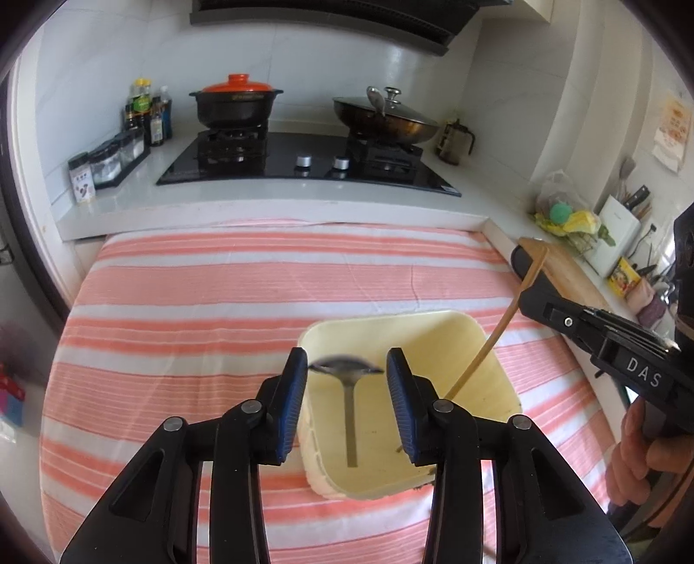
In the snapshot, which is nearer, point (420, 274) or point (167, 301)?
point (167, 301)

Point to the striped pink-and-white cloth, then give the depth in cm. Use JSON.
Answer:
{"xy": [217, 303], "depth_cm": 32.9}

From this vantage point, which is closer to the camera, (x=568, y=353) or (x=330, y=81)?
(x=568, y=353)

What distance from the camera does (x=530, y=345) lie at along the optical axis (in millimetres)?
378

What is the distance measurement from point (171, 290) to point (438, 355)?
35.2 cm

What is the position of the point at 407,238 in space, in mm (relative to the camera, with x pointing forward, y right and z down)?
(530, 128, -99)

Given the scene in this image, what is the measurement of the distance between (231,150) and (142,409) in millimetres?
590

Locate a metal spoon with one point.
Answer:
(349, 391)

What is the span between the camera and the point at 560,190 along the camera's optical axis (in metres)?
0.596

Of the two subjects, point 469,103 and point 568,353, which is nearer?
point 568,353

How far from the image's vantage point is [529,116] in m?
0.579

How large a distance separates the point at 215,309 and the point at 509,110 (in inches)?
40.74

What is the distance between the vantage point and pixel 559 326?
0.115 m

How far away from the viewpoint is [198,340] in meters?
0.284

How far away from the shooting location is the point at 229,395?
248mm

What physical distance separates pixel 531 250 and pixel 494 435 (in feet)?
1.901

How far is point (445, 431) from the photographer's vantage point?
0.067 m

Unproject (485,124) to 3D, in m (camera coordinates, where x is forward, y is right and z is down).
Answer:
(0.771, 0.529, -0.612)

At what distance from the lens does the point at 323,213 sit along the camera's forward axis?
1.609 ft
